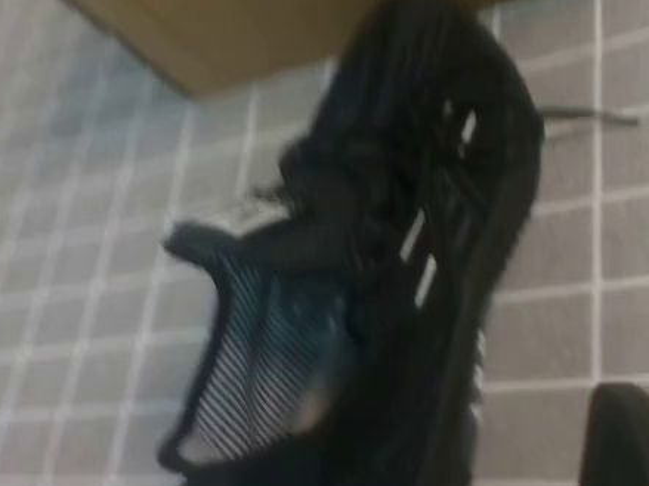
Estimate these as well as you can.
* **pixel (x=306, y=238) z-depth:** 32.4 cm
* **pixel (x=624, y=201) z-depth:** 35.8 cm
* **pixel (x=534, y=121) z-depth:** 38.2 cm
* **pixel (x=31, y=319) z-depth:** 53.6 cm
* **pixel (x=259, y=80) z-depth:** 51.3 cm
* **pixel (x=294, y=306) z-depth:** 36.3 cm
